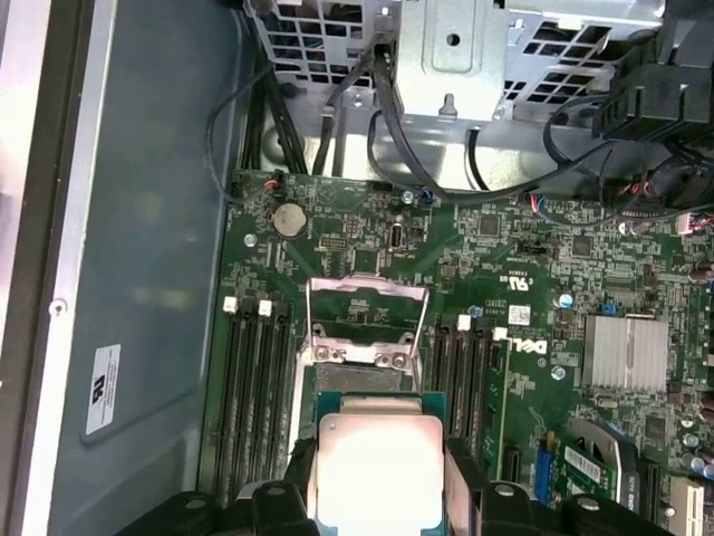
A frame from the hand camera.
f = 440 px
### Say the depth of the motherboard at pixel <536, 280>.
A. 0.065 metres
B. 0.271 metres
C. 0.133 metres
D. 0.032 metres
B. 0.271 metres

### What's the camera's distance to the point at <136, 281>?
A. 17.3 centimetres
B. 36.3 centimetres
A. 17.3 centimetres

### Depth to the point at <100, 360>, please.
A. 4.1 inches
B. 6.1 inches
B. 6.1 inches

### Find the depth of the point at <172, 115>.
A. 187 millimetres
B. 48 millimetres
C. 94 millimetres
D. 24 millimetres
A. 187 millimetres

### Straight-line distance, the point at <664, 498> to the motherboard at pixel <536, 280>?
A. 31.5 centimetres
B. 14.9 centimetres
B. 14.9 centimetres

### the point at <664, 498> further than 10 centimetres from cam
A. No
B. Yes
B. Yes

